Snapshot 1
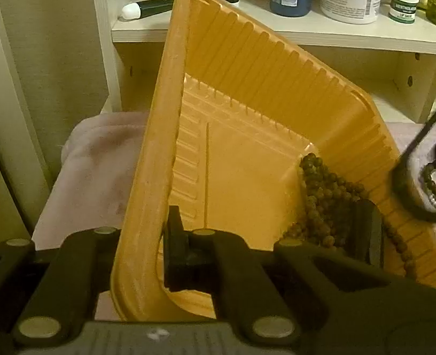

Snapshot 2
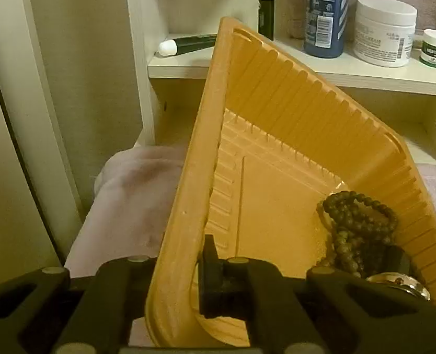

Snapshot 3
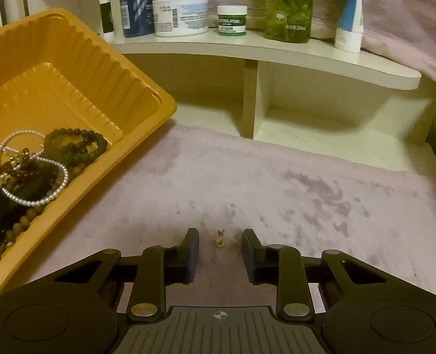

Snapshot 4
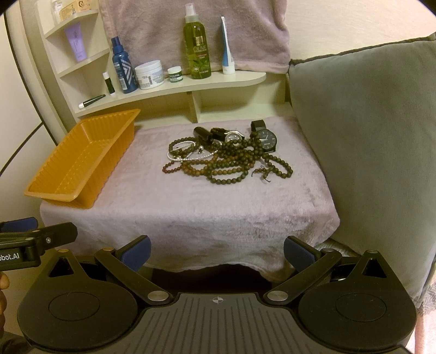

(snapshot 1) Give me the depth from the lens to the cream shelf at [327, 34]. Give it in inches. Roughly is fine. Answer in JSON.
{"answer_in": 13}
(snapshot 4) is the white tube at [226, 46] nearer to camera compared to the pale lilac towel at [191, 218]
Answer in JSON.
{"answer": false}
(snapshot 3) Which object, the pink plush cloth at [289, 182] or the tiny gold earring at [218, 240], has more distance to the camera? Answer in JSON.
{"answer": "pink plush cloth"}
